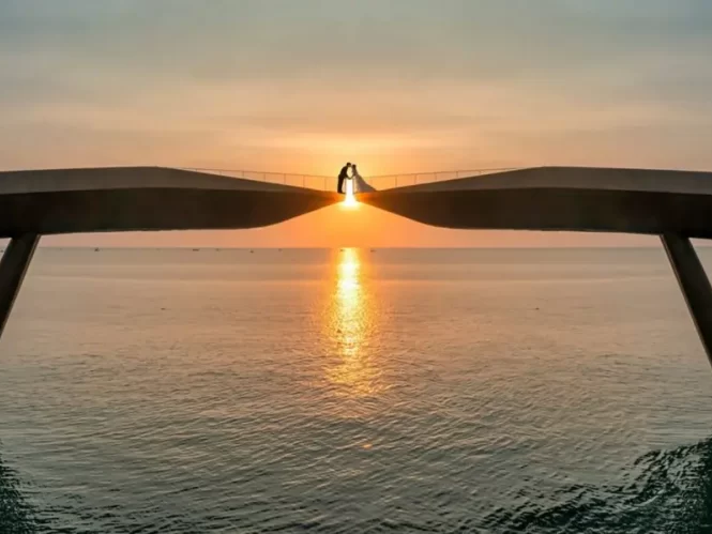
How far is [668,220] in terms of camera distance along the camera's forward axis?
3480 centimetres

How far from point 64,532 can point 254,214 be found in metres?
18.4

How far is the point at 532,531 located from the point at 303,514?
895 cm

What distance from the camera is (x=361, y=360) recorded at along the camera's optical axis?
215 ft

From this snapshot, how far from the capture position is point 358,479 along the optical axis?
28830mm

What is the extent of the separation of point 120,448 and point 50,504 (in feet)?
24.2

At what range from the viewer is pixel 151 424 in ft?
125

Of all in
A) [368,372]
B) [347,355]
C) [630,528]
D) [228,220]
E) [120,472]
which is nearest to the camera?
[630,528]

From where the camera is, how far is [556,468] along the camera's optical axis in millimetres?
30424

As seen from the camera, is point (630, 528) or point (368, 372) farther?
point (368, 372)

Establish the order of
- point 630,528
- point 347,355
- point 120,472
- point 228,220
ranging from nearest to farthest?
point 630,528 → point 120,472 → point 228,220 → point 347,355

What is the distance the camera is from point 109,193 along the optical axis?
31.6 m

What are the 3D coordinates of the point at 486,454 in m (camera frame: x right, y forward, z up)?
(6.86, 32.57, -9.84)

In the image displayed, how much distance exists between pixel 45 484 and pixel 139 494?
483 cm

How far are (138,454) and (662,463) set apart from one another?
26.8 metres

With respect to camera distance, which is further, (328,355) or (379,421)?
(328,355)

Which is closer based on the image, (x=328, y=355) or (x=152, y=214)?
(x=152, y=214)

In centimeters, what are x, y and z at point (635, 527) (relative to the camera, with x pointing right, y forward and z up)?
(1073, 2385, -999)

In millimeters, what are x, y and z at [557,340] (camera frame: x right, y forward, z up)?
(25228, 77809, -9264)

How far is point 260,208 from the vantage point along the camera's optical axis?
1355 inches

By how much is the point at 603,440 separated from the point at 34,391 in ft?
133

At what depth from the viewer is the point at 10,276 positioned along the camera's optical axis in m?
35.6

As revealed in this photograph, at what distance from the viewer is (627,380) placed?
174 ft
